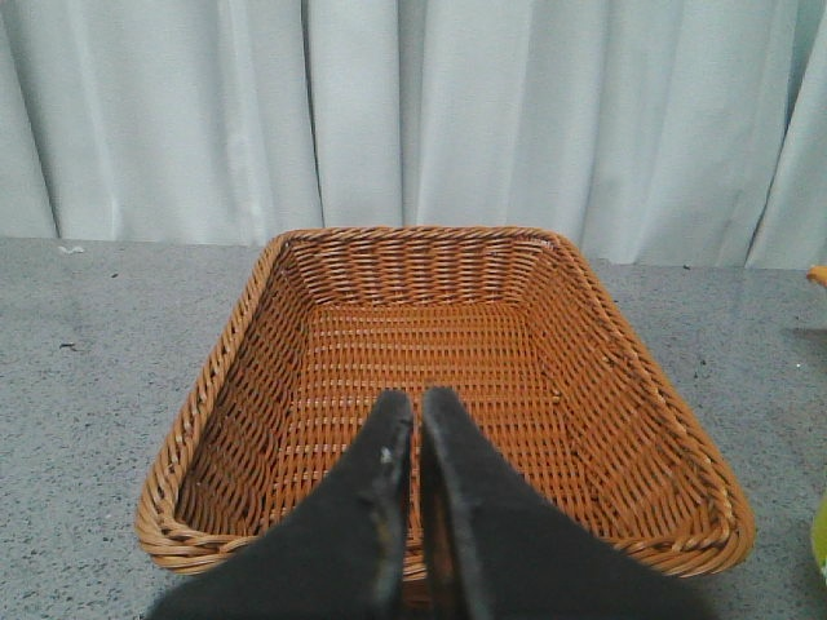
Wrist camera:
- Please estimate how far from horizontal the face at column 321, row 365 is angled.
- 1 deg
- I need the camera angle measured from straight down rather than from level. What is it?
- 62 deg
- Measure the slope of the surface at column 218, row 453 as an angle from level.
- 63 deg
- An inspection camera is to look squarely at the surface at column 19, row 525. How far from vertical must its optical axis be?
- 0 deg
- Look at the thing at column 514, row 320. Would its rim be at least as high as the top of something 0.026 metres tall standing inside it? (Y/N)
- Y
